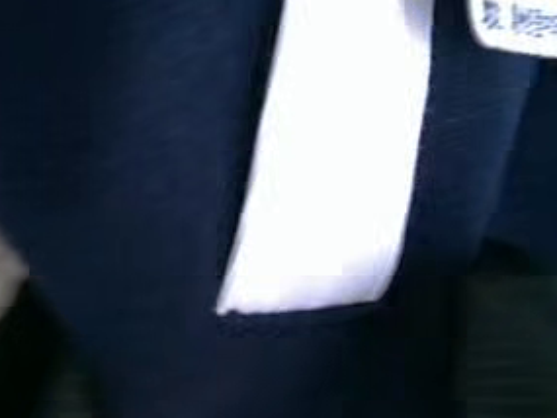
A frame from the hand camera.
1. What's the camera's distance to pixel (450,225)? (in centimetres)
8.3 centimetres
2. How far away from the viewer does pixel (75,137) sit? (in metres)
0.060 metres
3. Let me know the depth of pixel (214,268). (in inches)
2.7 inches
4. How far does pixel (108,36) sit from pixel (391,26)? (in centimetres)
2.8 centimetres
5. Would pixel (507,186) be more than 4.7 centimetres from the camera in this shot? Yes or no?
yes
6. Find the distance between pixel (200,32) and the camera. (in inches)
2.5 inches
